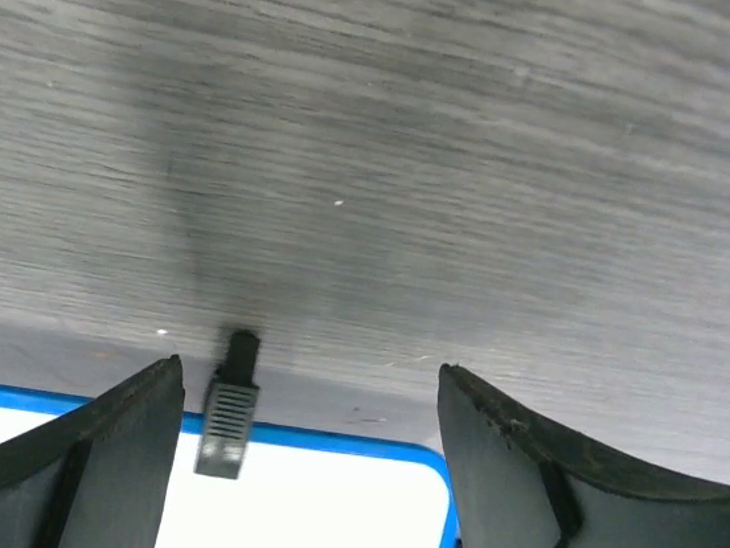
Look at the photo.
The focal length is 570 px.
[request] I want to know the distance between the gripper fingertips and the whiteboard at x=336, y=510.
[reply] About 6.8 cm.
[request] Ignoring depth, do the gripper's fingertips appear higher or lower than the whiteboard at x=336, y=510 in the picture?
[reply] Higher.
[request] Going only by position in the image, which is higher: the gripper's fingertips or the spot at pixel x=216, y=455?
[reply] The gripper's fingertips.
